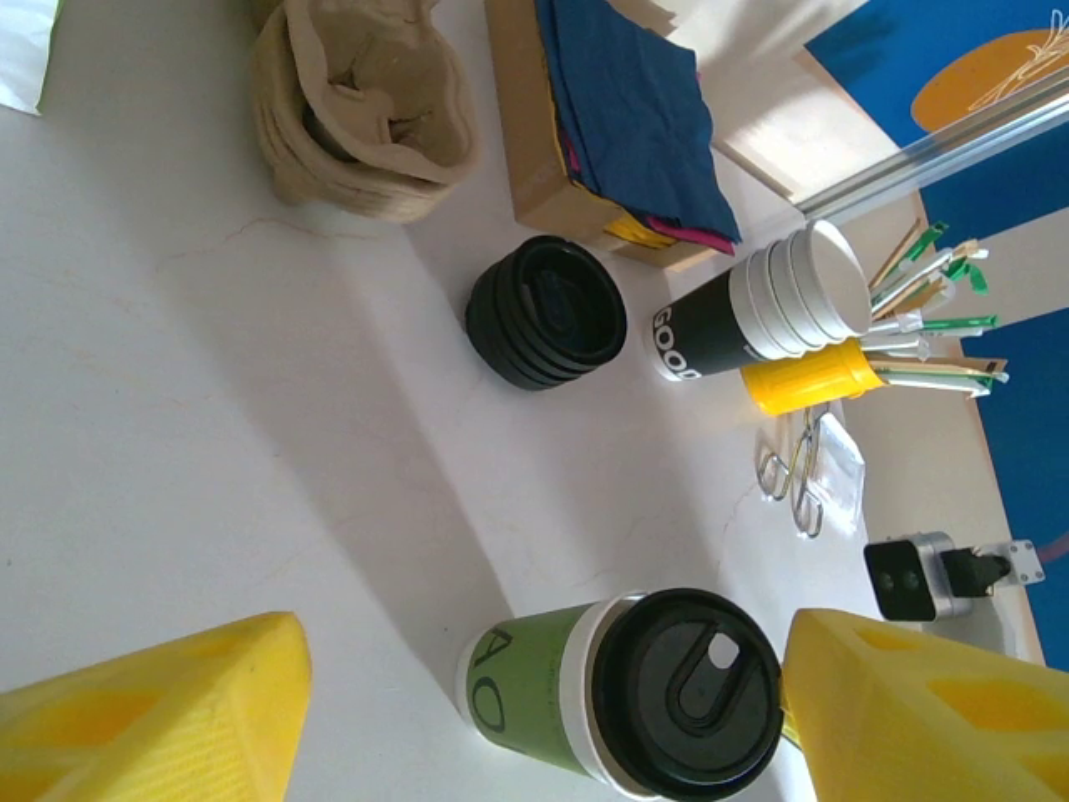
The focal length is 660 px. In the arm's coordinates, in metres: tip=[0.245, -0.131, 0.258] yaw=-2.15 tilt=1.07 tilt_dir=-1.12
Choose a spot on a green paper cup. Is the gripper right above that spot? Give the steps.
Green paper cup: pixel (533, 697)
Where the gripper would land: (132, 668)
Gap right in the image: about 0.149 m
Gap up in the image: about -0.012 m
Image right, in the arm's axes = (cos(yaw), sin(yaw)) = (cos(-2.15), sin(-2.15)) = (-0.547, -0.837)
Image up, in the arm's axes = (-sin(yaw), cos(yaw)) = (0.837, -0.547)
Move = gap right * image right + gap up * image up = 0.149 * (-0.547, -0.837) + (-0.012) * (0.837, -0.547) = (-0.092, -0.118) m
Target = tip + move = (0.245, -0.131) + (-0.092, -0.118) = (0.153, -0.249) m
Distance to move = sqrt((-0.092)^2 + (-0.118)^2) = 0.150 m
Lined up (within 0.02 m)? 0.150 >= 0.02, so no
